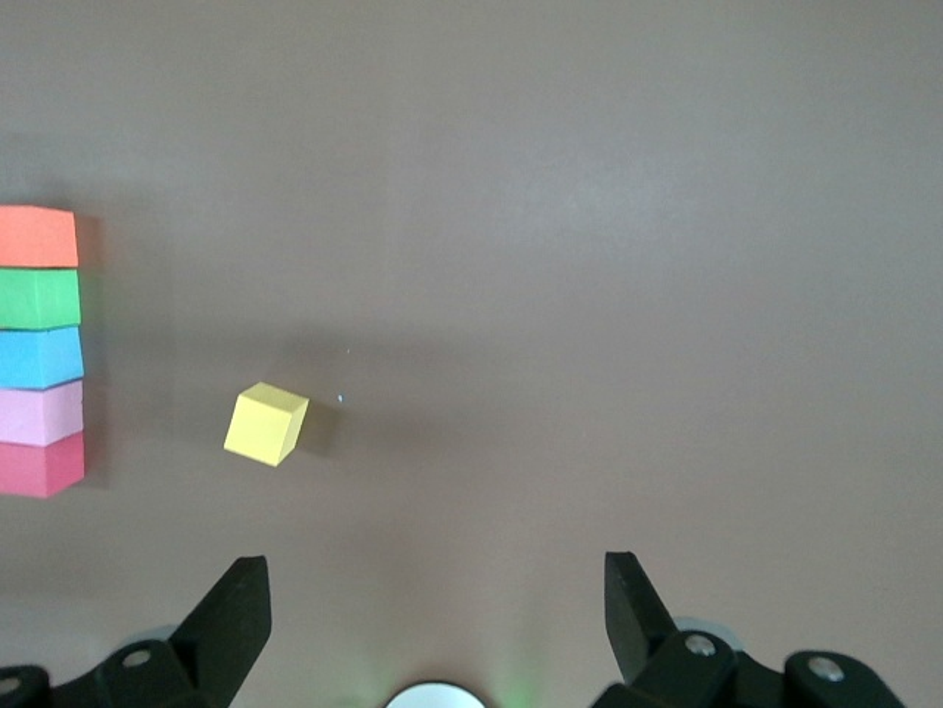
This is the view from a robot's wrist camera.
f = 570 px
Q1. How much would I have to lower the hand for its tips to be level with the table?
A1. About 47.7 centimetres

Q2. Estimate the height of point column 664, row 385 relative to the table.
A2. About 0.0 centimetres

